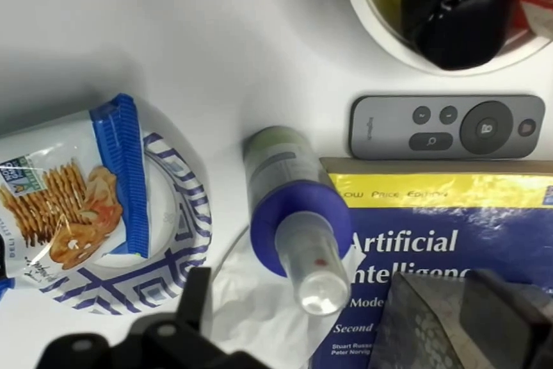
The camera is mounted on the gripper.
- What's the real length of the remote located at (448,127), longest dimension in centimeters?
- ~13.9cm.
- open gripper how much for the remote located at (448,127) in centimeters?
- ~4.5cm.
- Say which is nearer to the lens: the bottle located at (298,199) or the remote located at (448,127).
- The bottle.
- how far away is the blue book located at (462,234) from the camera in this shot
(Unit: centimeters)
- ~33.2cm.
